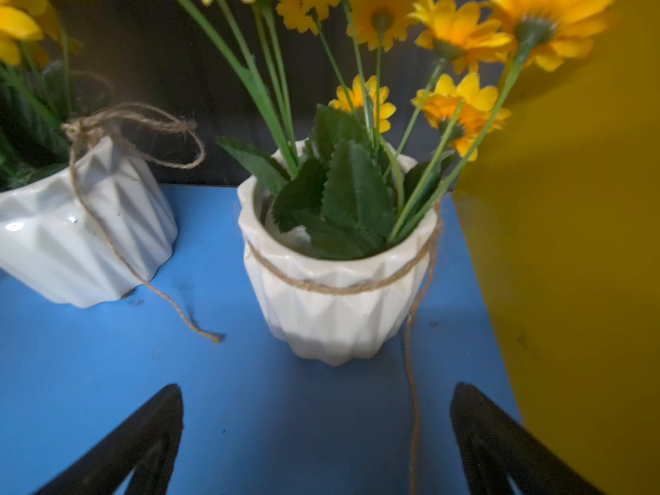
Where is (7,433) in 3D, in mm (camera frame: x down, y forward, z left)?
(86, 135, 160)

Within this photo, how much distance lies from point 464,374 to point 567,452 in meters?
0.048

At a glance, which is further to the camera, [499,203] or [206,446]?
[499,203]

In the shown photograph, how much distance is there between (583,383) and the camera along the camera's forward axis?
110mm

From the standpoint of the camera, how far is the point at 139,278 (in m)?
0.169

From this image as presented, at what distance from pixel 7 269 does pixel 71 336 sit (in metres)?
0.047

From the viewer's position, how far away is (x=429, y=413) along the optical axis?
0.470ft

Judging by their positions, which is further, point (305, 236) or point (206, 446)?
point (206, 446)

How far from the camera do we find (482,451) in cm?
8.4

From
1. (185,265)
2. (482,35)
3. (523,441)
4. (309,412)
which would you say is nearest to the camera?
(523,441)

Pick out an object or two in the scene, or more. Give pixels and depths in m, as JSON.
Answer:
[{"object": "upright pot", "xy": [336, 316], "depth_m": 0.118}, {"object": "yellow side panel", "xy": [623, 258], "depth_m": 0.096}]

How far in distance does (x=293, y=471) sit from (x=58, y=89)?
0.699ft

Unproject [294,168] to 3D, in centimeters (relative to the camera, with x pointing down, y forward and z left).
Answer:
(-2.9, 11.0, 1.4)

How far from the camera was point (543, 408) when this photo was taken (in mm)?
131

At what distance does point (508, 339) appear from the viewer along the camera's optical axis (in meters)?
0.157

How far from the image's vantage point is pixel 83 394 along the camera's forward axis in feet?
0.481

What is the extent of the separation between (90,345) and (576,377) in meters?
0.246

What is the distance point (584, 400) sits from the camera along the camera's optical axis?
0.110 meters
